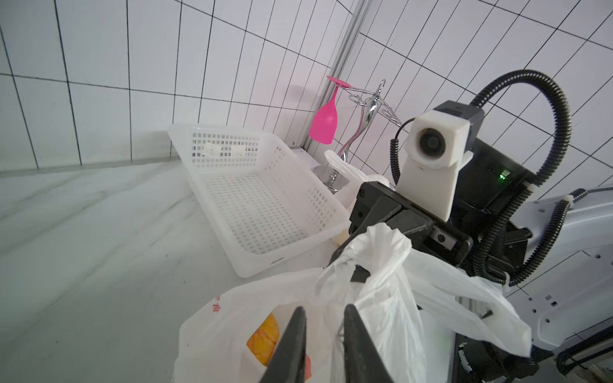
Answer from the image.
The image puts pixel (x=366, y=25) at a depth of 71.1cm.
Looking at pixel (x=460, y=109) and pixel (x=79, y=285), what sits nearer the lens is pixel (x=460, y=109).
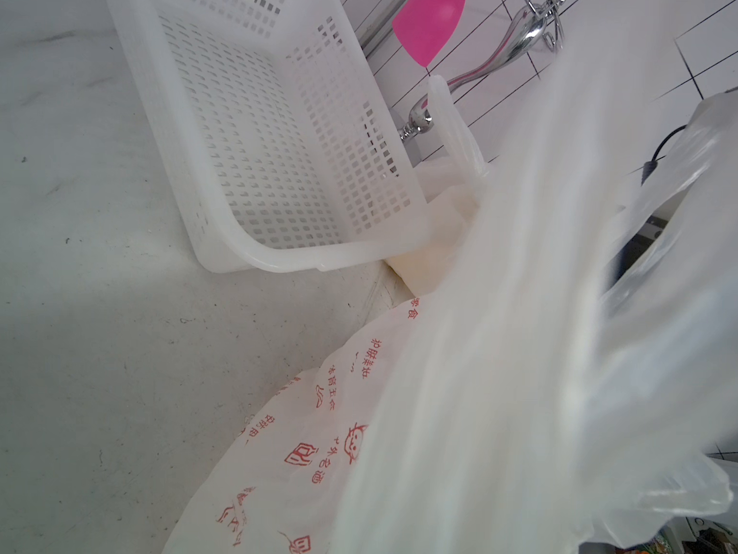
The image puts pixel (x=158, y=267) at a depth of 23.8cm.
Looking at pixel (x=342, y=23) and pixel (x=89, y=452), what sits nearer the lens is pixel (x=89, y=452).
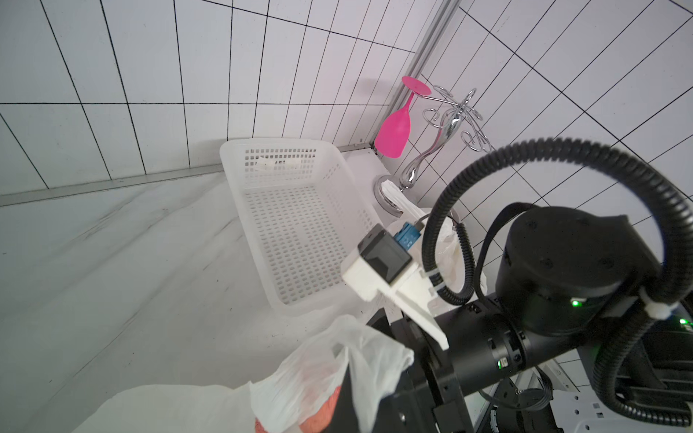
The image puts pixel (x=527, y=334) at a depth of 16.8cm.
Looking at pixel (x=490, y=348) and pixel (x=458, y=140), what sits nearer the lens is pixel (x=490, y=348).
